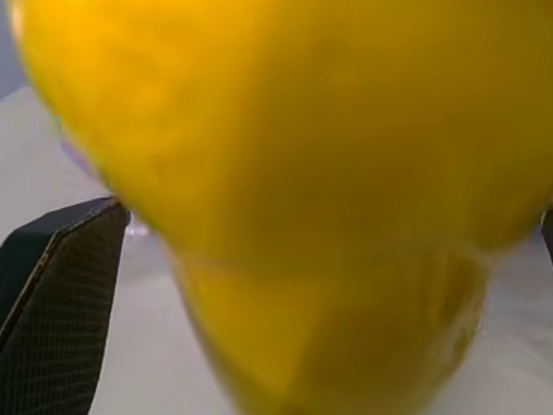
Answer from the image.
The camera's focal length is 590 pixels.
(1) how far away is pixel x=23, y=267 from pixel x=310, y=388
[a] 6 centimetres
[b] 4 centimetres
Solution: b
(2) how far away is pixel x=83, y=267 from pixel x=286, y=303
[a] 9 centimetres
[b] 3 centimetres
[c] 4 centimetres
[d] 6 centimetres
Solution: b
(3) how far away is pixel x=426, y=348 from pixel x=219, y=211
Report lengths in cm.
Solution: 4 centimetres
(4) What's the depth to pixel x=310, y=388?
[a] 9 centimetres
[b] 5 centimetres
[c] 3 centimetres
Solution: a
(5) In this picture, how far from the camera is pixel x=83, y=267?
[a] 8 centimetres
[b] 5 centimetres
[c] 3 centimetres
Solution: a
